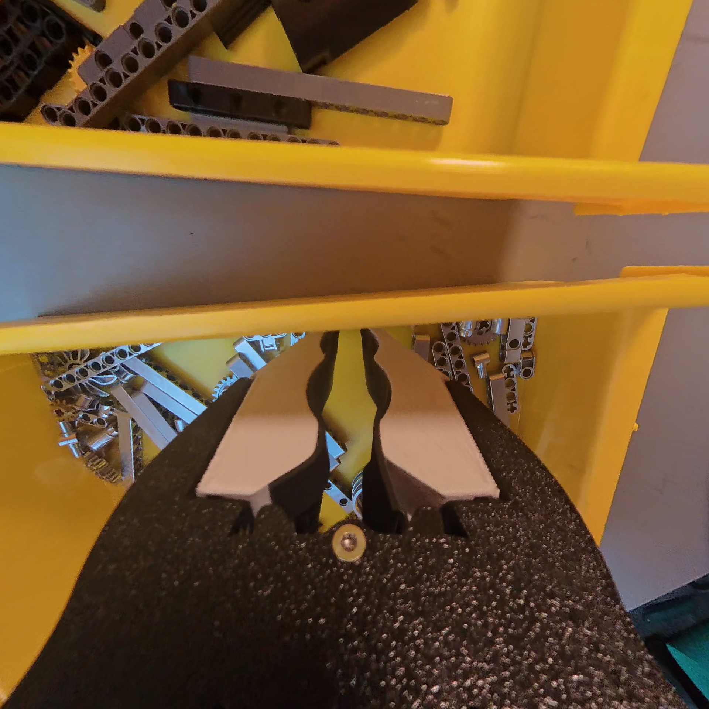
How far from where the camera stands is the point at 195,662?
0.040 metres

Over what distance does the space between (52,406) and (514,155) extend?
255mm

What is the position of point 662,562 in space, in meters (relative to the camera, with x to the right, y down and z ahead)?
(0.224, 0.152, 0.217)

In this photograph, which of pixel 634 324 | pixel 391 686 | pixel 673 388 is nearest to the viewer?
pixel 391 686

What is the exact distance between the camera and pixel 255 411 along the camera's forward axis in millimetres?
85

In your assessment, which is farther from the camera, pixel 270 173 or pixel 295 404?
pixel 295 404

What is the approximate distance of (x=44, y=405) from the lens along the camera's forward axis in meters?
0.158

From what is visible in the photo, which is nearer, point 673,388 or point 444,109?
point 444,109

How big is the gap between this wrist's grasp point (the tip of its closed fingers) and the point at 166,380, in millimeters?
103

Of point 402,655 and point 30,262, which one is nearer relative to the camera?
point 402,655

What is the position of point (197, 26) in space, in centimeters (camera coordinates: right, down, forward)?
(-5.6, -11.6, 10.5)

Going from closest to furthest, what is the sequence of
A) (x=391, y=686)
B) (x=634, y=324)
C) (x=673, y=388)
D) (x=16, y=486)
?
(x=391, y=686), (x=634, y=324), (x=16, y=486), (x=673, y=388)

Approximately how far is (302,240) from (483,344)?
117 millimetres

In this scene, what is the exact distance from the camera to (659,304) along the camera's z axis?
0.169ft

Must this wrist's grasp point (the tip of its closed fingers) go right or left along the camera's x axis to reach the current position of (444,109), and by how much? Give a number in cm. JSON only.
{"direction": "right", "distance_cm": 3.5}

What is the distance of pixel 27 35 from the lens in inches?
4.28

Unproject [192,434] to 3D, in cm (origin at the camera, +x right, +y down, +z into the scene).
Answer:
(-4.2, 2.1, 7.7)

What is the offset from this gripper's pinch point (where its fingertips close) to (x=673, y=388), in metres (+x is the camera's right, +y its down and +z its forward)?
(0.182, 0.034, 0.017)

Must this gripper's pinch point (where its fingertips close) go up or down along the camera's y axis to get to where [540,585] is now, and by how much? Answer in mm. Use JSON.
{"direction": "down", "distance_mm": 51}

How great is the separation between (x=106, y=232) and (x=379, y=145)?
0.362 feet

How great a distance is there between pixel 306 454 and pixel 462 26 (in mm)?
164

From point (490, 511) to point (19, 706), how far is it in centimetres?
7.6

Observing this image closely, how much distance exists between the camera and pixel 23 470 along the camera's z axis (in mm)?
149

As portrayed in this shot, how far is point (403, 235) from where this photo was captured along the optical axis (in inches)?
2.87

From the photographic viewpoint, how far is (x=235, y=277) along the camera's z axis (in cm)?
7.3

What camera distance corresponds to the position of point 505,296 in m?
0.051

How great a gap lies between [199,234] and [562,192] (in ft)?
0.235
